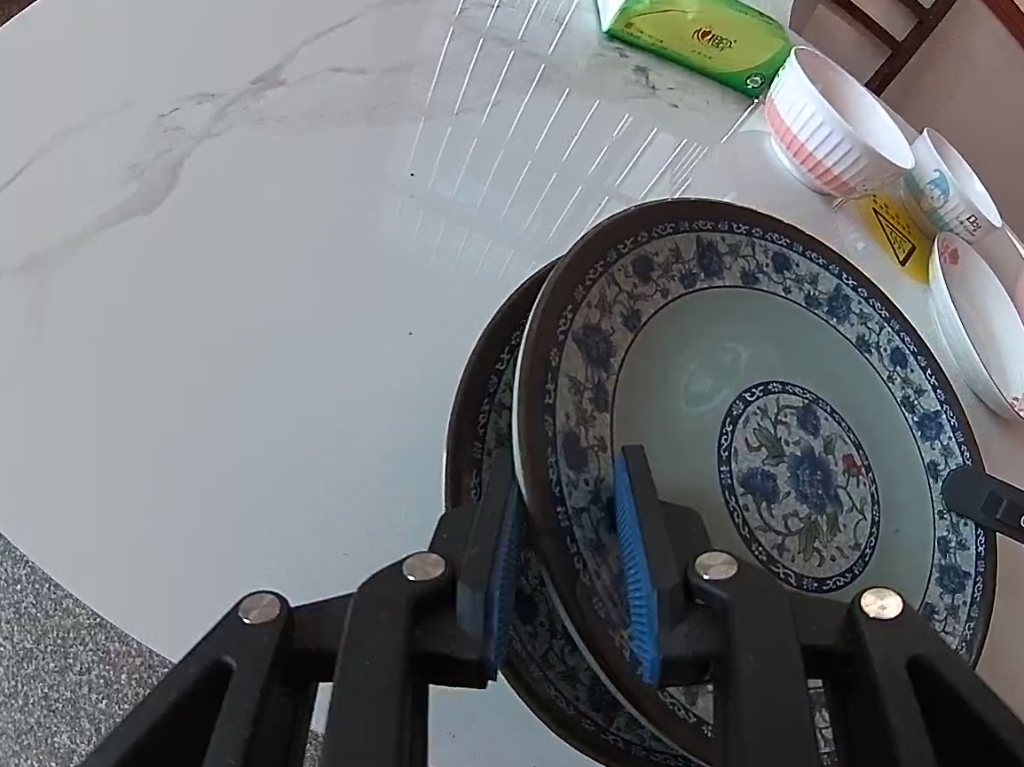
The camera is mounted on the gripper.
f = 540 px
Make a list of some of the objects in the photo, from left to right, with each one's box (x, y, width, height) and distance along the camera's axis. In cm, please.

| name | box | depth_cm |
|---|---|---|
| white patterned bowl | [764, 47, 151, 152] | 28.1 |
| white patterned bowl | [904, 129, 99, 114] | 36.0 |

